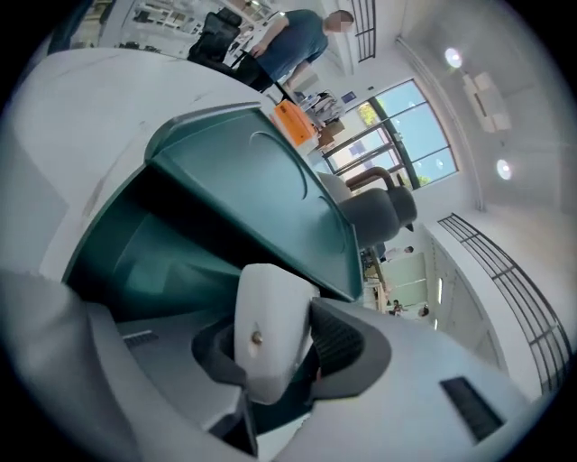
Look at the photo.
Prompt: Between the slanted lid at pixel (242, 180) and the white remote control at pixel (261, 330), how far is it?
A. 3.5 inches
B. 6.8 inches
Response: A.

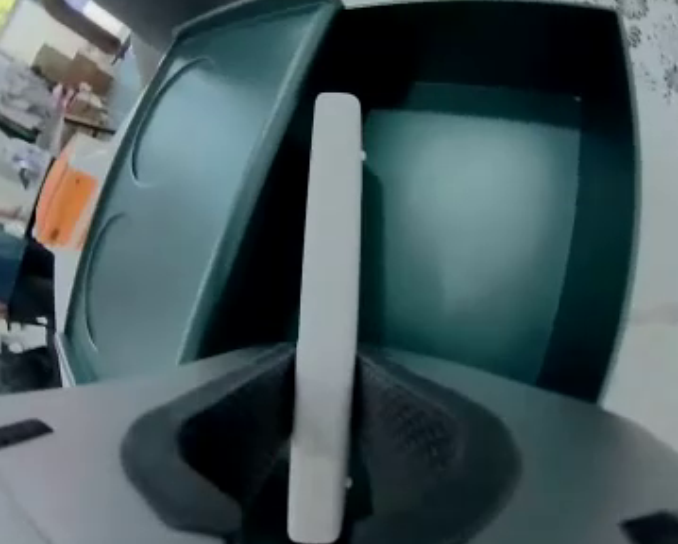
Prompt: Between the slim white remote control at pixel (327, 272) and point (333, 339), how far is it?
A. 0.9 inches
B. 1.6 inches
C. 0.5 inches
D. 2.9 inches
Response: A.

